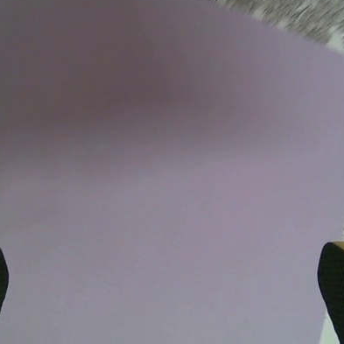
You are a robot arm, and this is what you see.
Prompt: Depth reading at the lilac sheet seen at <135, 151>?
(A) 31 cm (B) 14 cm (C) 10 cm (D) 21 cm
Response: (B)

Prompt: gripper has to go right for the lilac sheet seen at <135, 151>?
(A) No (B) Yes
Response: (A)

